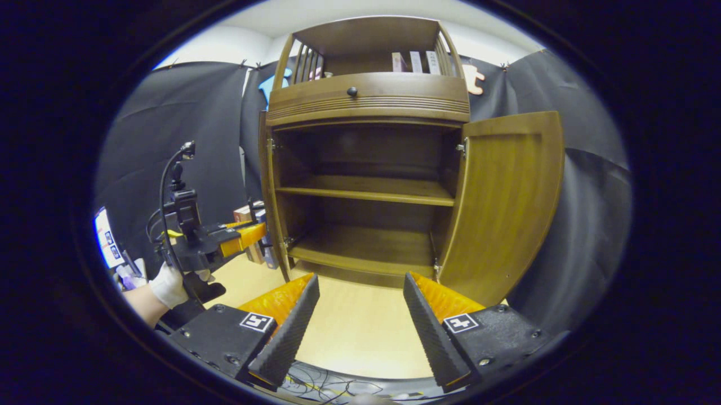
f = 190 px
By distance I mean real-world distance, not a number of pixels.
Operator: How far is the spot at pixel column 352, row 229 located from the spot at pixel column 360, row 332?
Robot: Approximately 537 millimetres.
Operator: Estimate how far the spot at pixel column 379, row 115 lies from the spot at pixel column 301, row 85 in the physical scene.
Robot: Approximately 264 millimetres.
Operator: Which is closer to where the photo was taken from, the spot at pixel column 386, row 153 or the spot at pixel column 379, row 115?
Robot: The spot at pixel column 379, row 115.
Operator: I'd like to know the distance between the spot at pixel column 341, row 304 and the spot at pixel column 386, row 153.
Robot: Approximately 680 millimetres.
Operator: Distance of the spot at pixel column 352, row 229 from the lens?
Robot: Approximately 853 millimetres.
